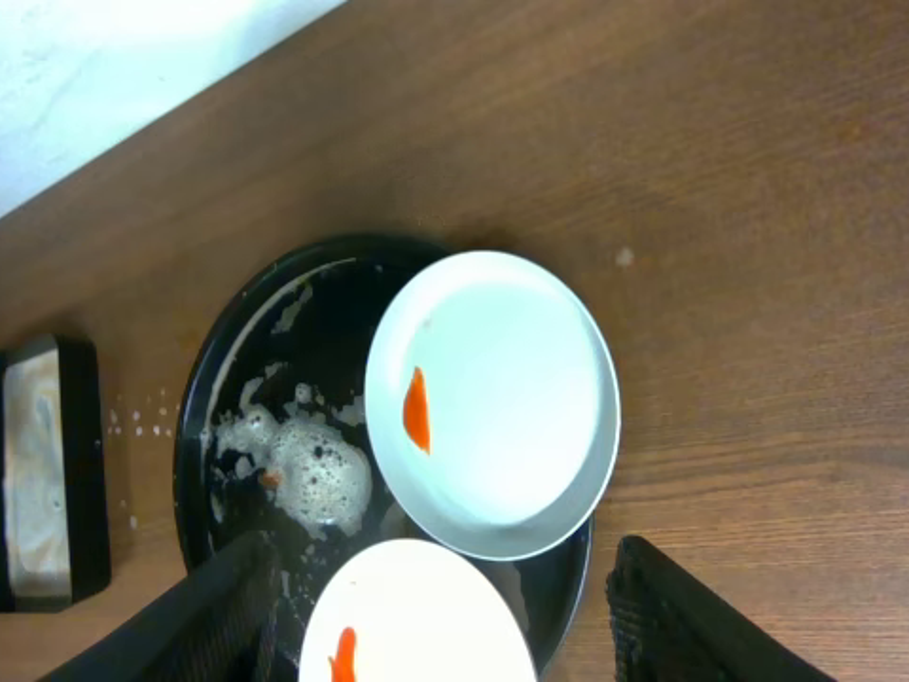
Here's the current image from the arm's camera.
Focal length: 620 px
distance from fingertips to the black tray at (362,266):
38cm.
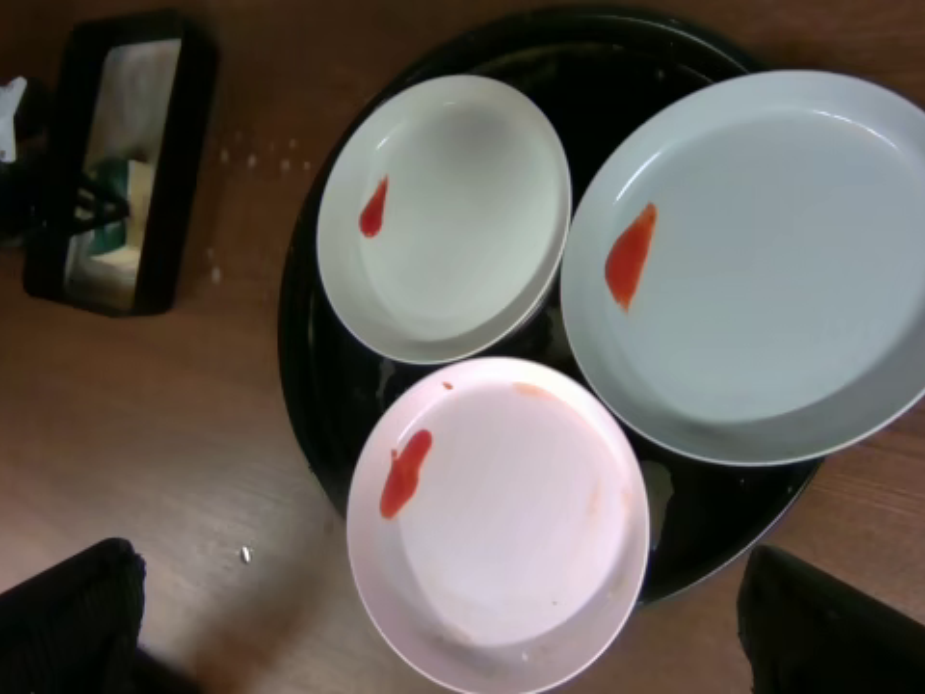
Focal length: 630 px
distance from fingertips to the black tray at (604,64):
36cm.
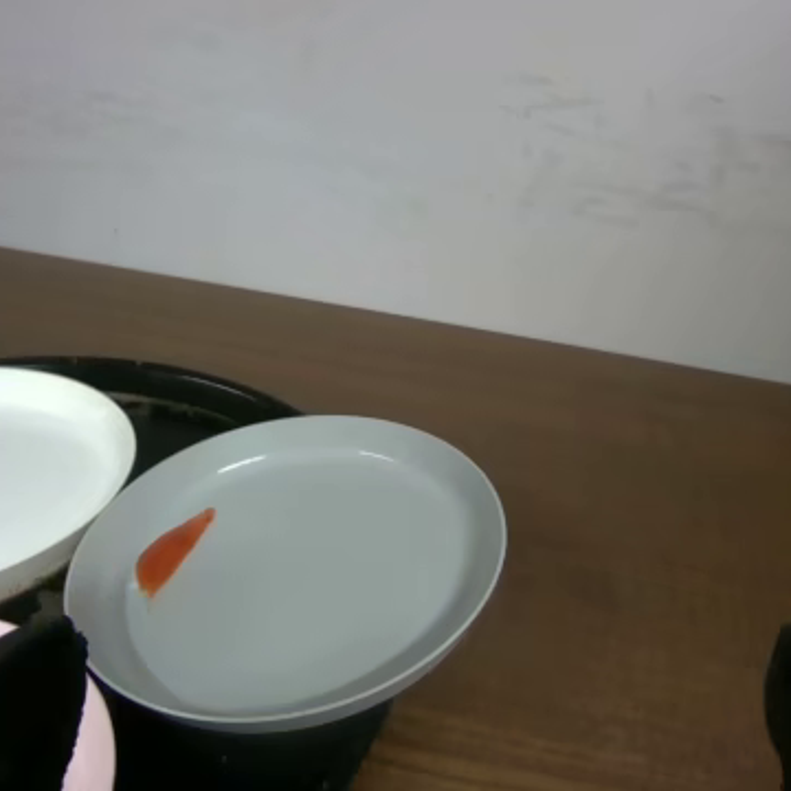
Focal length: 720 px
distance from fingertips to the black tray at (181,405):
38cm.
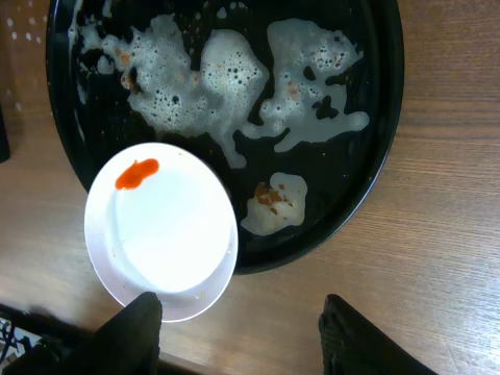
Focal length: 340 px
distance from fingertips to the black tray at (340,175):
22cm.
